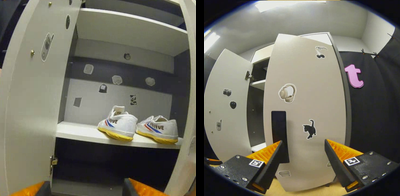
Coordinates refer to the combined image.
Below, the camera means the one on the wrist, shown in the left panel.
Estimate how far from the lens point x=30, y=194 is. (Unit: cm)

9.6 centimeters

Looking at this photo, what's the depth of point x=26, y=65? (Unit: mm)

150 millimeters

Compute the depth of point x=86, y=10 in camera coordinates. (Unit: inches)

16.5 inches

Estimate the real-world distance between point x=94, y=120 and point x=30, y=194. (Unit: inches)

22.0 inches

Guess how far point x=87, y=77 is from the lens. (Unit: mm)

649 millimeters

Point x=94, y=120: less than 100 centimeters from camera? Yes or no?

yes

